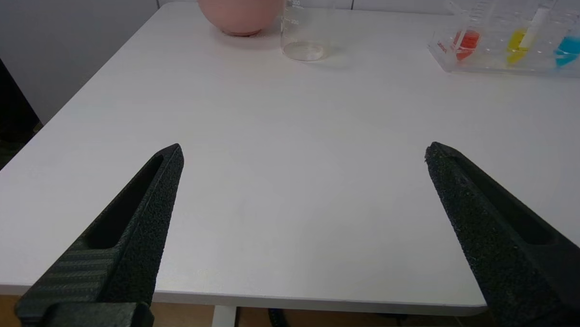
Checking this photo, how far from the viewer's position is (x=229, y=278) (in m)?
0.219

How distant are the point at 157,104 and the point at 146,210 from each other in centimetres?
31.4

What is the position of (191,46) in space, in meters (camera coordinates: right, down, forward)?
(-0.152, -0.180, 0.469)

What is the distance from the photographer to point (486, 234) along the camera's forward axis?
85 mm

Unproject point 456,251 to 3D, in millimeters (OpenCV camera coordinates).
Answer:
(130, 69, 243)

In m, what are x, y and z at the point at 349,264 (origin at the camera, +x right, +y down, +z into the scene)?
(0.044, 0.075, 0.231)

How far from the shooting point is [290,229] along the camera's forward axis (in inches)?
9.88

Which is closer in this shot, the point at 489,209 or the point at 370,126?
the point at 489,209

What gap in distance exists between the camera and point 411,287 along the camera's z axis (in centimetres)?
22.1

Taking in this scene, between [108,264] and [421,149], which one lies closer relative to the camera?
[108,264]

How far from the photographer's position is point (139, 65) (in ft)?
1.391

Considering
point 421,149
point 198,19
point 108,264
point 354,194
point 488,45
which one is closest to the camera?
point 108,264

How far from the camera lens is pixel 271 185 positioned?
11.17 inches

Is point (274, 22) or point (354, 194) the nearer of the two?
point (354, 194)

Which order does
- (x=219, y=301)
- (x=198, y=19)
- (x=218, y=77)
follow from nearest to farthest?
(x=219, y=301), (x=218, y=77), (x=198, y=19)

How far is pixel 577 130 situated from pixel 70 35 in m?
0.932

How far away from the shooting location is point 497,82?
43.3cm

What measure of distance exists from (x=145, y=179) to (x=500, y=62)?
52.2 centimetres

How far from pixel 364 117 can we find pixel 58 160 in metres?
0.327

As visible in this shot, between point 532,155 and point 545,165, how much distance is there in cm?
1.5

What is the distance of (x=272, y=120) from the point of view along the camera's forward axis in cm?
35.2

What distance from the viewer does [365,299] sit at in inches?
8.36

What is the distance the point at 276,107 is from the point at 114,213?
300 millimetres
